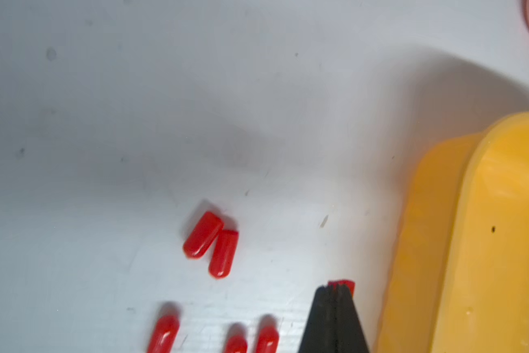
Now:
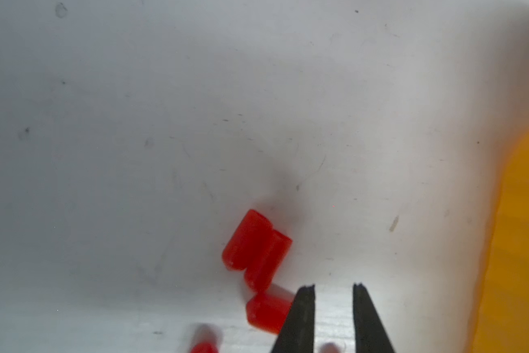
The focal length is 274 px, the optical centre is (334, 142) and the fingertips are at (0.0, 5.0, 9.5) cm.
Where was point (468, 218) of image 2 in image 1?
[384, 216]
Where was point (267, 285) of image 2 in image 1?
[220, 269]
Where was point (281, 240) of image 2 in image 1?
[232, 235]
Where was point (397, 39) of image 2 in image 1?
[329, 76]
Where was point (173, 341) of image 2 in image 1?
[142, 315]
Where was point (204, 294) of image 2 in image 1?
[170, 279]
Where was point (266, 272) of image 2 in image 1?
[219, 259]
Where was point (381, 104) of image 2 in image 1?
[315, 128]
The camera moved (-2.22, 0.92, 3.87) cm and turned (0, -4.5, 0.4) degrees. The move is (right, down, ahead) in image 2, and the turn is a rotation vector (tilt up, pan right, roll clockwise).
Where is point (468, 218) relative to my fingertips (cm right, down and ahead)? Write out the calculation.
Same point in image 1: (384, 216)
Lens distortion: small
With the camera's turn undone = (384, 216) rotated by (0, 4.5, -0.4) degrees = (407, 217)
Disparity in x = 407 − 468 = -61 px
Pixels from centre = 407 − 334 = 73 px
Depth = (focal length × move right − pixels from centre × move ahead) ÷ disparity = (274 × (-2.22) − 73 × 3.87) ÷ (-61) = (-608.28 − 282.51) ÷ (-61) = -890.79 ÷ (-61) = 14.6 cm
Right of the camera ≈ 7.2 cm
Down from the camera ≈ 3.8 cm
From the fingertips = (right, down, depth) − fingertips = (7.2, 3.8, 14.6) − (0.0, 5.0, 9.5) = (7.2, -1.2, 5.1) cm
Would the fingertips close on that exact spot? no
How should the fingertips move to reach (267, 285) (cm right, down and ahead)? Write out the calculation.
Same point in image 1: (220, 269)
Lens distortion: small
With the camera's turn undone = (220, 269) rotated by (0, 4.5, -0.4) degrees = (245, 266)
Disparity in x = 245 − 267 = -22 px
Pixels from centre = 245 − 334 = -89 px
Depth = (focal length × move right − pixels from centre × move ahead) ÷ disparity = (274 × (-2.22) − (-89) × 3.87) ÷ (-22) = (-608.28 − (-344.43)) ÷ (-22) = -263.85 ÷ (-22) = 12.0 cm
Right of the camera ≈ -2.9 cm
Down from the camera ≈ 5.9 cm
From the fingertips = (right, down, depth) − fingertips = (-2.9, 5.9, 12.0) − (0.0, 5.0, 9.5) = (-2.9, 0.9, 2.5) cm
Would the fingertips close on that exact spot? no
